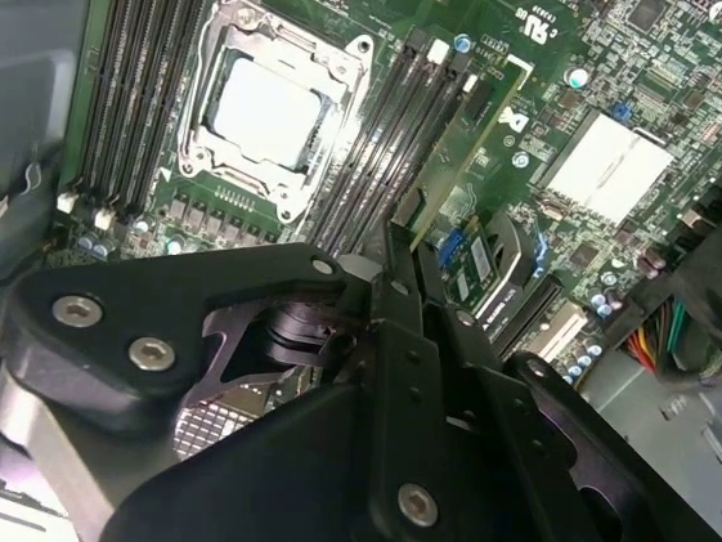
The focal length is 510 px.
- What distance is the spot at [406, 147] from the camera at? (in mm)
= 252
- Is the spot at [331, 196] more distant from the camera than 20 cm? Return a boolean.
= true
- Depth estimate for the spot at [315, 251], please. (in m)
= 0.124
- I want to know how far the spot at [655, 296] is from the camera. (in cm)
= 26.4
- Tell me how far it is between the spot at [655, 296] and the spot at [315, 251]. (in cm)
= 21.8
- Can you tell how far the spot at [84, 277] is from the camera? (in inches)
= 3.0
